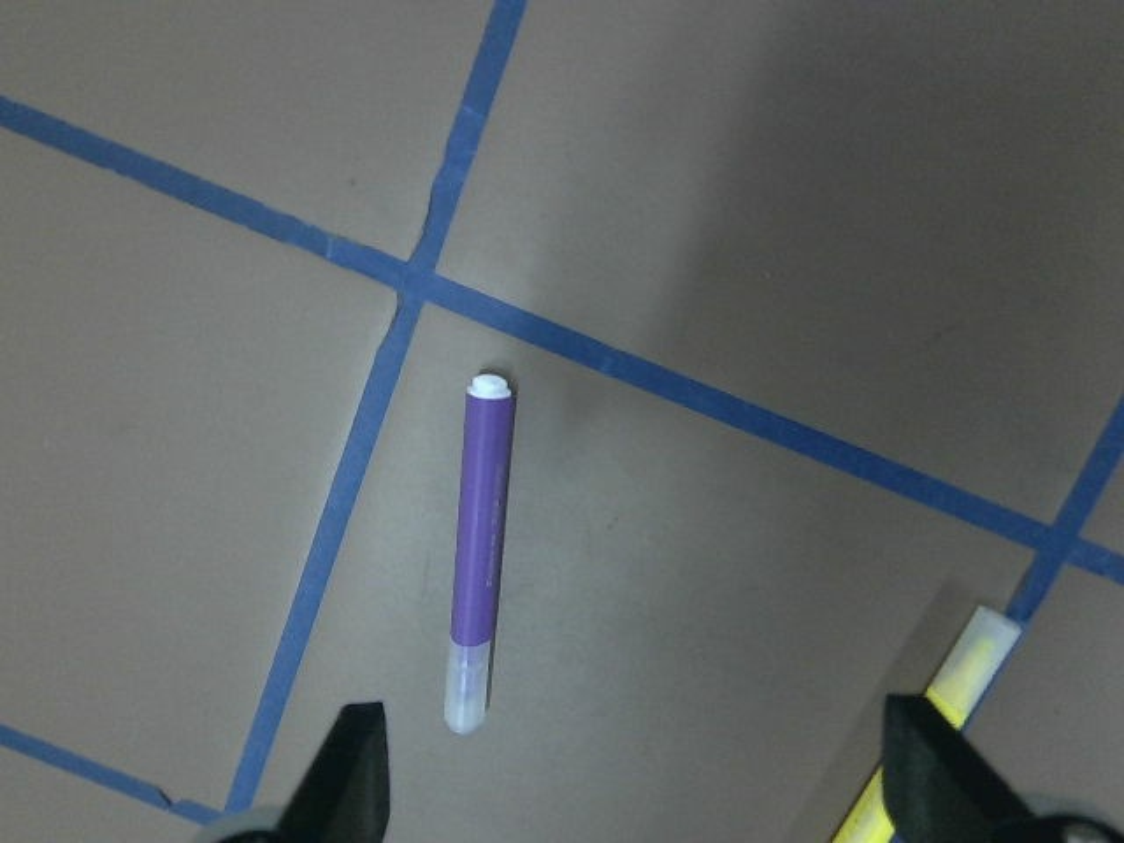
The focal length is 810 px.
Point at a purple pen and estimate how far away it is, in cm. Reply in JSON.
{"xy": [489, 404], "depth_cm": 27.5}
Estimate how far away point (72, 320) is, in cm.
28.9
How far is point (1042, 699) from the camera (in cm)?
29.9
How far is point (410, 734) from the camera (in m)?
0.320
